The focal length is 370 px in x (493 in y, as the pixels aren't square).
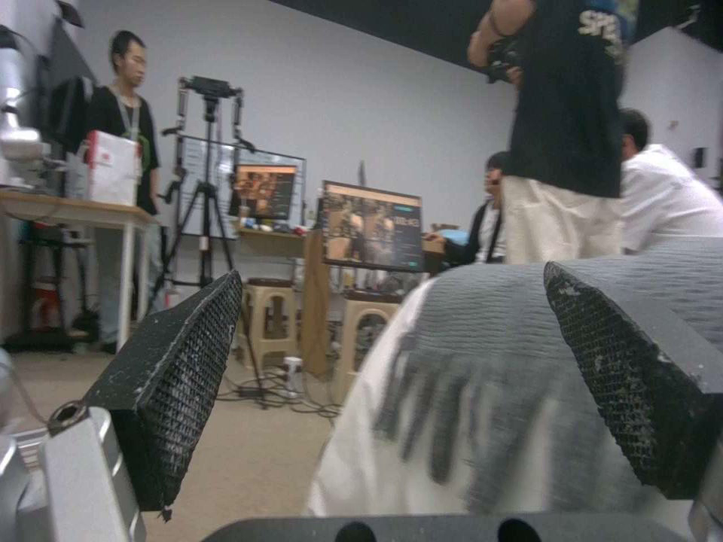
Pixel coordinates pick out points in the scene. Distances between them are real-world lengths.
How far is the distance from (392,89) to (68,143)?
3.37 m

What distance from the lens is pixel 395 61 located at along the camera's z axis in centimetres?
457.5

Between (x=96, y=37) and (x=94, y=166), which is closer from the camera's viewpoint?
(x=94, y=166)

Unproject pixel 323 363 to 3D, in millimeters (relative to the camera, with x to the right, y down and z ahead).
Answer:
(-232, 396, 2098)

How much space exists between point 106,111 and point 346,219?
1.53m

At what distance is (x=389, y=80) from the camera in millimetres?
4543

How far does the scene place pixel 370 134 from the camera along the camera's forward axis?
4.43 metres

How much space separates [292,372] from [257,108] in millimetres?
2874

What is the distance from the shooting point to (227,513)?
35.99 inches

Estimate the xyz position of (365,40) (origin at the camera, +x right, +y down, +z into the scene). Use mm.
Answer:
(18, -2111, 4446)

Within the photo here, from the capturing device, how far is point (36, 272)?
86.77 inches

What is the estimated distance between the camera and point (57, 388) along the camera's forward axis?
1.58m

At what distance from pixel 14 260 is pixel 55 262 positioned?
20.5cm

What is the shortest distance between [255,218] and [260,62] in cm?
205.9

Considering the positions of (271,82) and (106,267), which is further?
(271,82)

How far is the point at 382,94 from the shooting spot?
4.50m

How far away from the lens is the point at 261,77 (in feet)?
13.10

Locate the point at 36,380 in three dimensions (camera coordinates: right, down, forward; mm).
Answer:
(-1470, 368, 1625)

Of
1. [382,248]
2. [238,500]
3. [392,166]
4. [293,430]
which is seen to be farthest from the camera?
[392,166]

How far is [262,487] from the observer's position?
1.04 m

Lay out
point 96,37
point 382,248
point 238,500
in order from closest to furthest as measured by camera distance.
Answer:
point 238,500
point 382,248
point 96,37

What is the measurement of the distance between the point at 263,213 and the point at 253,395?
3.820ft
